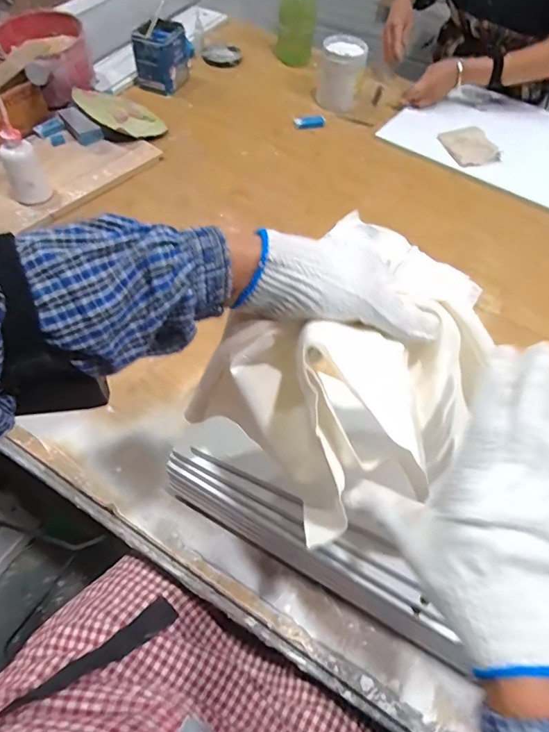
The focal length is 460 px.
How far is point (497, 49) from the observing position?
104.6cm

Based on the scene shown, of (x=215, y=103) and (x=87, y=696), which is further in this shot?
(x=215, y=103)

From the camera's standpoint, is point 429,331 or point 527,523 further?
point 429,331

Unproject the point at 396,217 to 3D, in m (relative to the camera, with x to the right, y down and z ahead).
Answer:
(0.236, -0.287, 0.888)

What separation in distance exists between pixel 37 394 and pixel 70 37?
1118 mm

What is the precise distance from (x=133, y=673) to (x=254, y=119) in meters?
1.056

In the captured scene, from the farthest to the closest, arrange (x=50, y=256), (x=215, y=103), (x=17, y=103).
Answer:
(x=215, y=103) > (x=17, y=103) > (x=50, y=256)

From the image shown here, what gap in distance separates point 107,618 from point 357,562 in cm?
28.4

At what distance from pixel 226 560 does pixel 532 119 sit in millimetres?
1239

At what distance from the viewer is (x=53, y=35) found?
105.3cm

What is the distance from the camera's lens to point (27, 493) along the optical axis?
1279mm

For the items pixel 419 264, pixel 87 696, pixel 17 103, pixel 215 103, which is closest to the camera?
pixel 87 696

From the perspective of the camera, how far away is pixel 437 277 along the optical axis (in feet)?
2.511

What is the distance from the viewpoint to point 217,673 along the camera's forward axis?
48.9 centimetres

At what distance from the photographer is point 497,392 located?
0.264 m

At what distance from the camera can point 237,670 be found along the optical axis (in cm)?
49.7

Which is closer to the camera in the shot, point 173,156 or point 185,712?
point 185,712

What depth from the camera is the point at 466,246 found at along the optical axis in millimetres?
841

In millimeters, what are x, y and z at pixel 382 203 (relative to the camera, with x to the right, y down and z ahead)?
(211, -318, 903)

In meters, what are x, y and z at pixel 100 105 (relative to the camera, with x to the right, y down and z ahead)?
(-0.366, -0.547, 0.963)

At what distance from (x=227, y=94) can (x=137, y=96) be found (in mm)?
219

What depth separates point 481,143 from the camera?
989 millimetres

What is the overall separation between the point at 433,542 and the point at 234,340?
181mm
